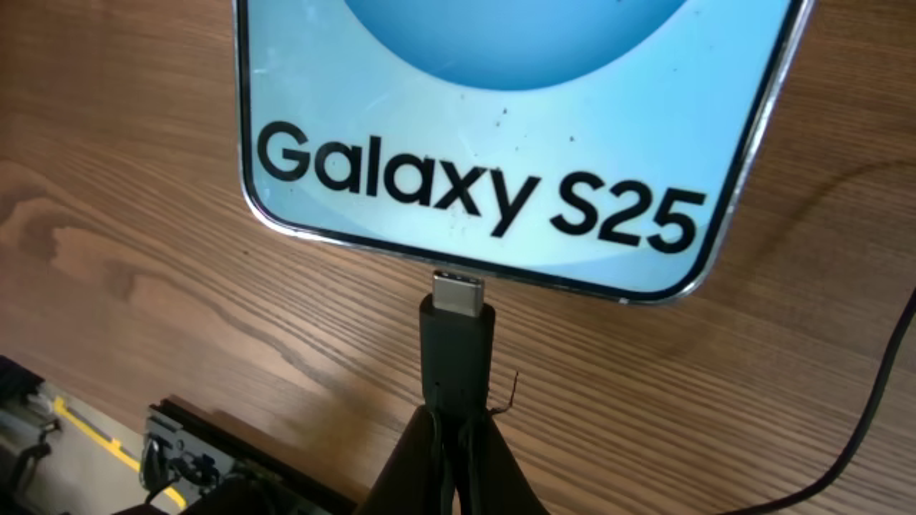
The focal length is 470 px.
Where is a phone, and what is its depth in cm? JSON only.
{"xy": [507, 138], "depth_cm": 6.3}
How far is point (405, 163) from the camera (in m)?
0.066
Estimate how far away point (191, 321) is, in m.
0.455
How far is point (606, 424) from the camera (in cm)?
33.4
